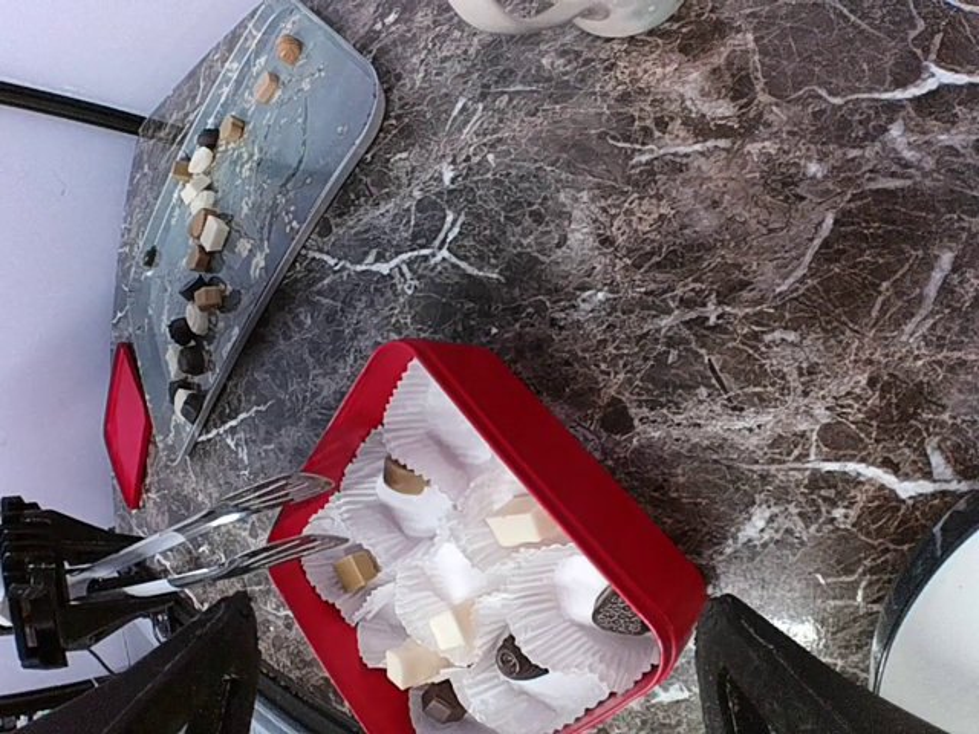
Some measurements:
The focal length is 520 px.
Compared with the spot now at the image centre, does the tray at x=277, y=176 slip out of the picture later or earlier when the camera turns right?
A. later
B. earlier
B.

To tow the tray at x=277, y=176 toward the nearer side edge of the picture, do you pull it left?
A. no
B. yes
B.

